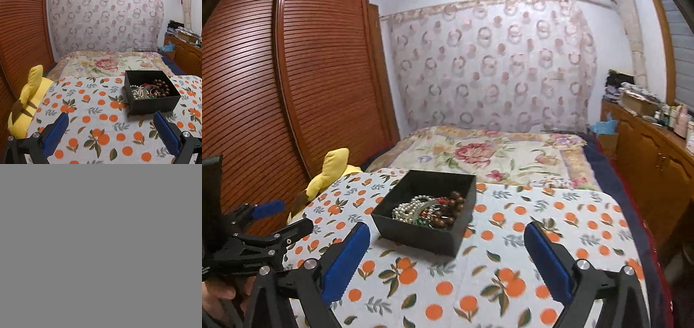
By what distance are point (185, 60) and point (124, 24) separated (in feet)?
4.33

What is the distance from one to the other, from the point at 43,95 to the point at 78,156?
41.7cm

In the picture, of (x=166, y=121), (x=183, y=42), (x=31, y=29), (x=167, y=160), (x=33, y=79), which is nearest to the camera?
(x=166, y=121)

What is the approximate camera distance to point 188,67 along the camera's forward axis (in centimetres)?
127.1

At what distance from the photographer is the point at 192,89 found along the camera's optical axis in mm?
290

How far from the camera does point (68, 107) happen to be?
277mm

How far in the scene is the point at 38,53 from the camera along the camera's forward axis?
0.90 m

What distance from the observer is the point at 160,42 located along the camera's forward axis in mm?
1948

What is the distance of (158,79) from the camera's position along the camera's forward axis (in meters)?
0.31

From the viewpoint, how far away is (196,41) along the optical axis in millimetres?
1137

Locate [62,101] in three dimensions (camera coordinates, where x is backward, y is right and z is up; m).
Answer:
(-0.300, -0.116, -0.058)

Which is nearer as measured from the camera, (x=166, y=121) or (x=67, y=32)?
(x=166, y=121)

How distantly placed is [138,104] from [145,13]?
84.04 inches

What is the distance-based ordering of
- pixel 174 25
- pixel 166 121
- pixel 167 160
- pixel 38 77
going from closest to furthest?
pixel 166 121, pixel 167 160, pixel 38 77, pixel 174 25

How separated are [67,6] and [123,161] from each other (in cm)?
227.3

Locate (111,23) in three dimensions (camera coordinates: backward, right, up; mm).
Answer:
(-1807, 174, 1130)

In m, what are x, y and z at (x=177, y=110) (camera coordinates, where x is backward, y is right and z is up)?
(-0.231, 0.213, -0.082)

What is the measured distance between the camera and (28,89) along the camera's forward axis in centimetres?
40.8

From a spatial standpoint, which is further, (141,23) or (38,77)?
(141,23)

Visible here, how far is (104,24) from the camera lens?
1.82 metres

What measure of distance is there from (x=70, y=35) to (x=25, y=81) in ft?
5.06

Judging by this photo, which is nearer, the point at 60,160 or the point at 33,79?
the point at 60,160

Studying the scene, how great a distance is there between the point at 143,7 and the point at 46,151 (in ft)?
7.55
